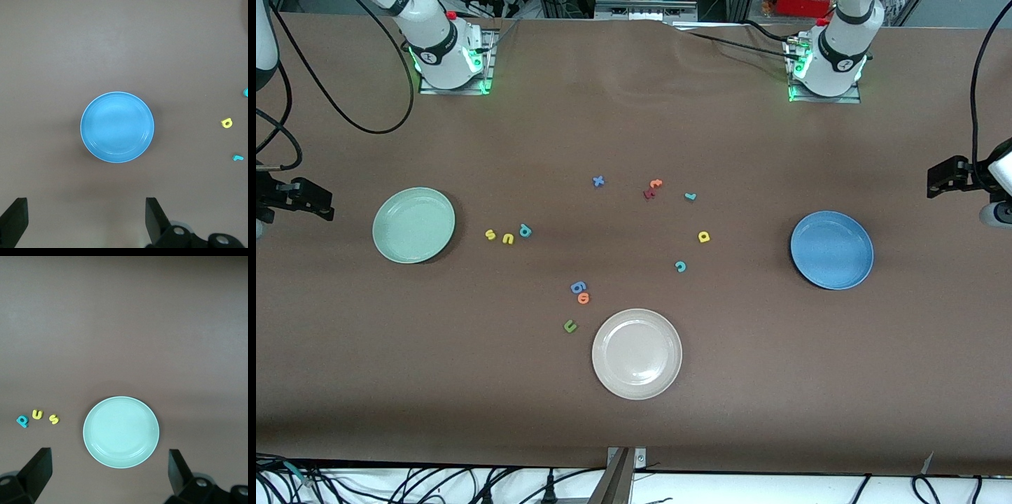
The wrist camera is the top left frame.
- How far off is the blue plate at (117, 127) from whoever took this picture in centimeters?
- 55.5 cm
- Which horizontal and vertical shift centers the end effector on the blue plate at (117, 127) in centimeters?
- right: 5.9 cm, up: 2.3 cm
